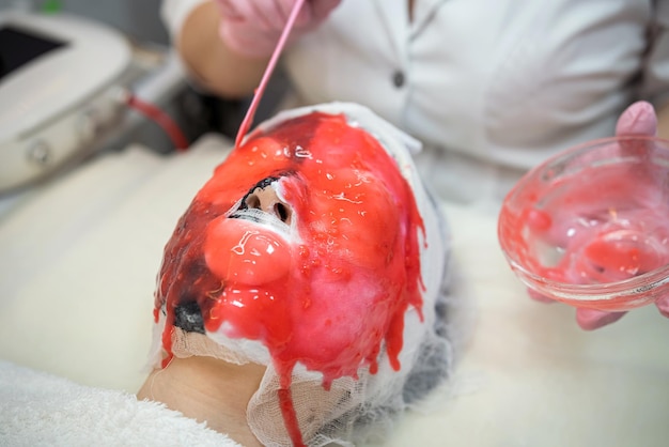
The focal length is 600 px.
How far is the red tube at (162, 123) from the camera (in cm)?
105.1
